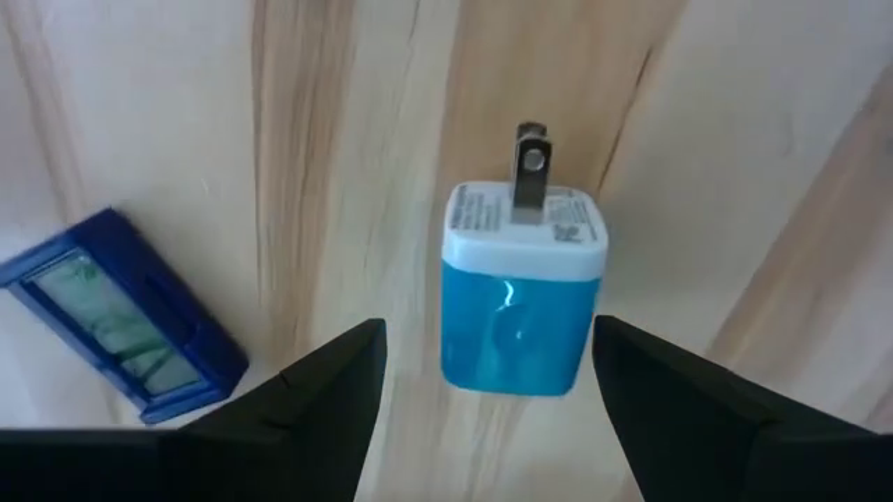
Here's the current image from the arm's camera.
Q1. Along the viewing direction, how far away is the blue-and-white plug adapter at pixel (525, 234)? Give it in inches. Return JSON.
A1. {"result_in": 3}

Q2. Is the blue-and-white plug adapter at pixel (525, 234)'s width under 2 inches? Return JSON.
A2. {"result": true}

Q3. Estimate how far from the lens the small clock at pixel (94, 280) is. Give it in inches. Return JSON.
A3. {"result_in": 5}

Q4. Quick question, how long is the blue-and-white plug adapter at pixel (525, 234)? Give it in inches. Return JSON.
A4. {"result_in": 2}

